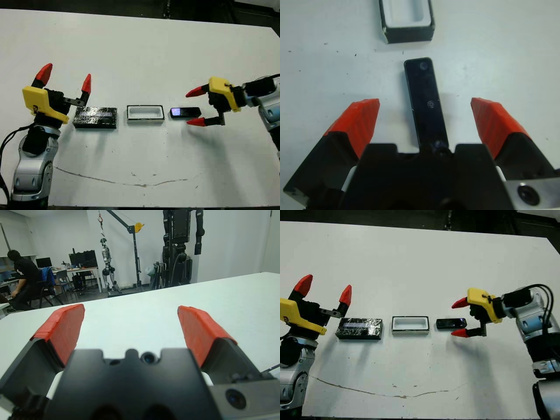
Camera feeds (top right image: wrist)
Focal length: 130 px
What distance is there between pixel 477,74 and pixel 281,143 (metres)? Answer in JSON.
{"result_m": 0.202}
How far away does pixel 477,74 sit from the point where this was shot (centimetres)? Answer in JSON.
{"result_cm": 14.3}
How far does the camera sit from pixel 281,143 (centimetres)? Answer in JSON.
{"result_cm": 11.4}
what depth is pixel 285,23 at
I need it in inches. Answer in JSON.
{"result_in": 4.8}
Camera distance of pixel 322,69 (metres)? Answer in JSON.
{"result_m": 0.123}
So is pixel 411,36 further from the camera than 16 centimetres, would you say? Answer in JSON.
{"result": false}
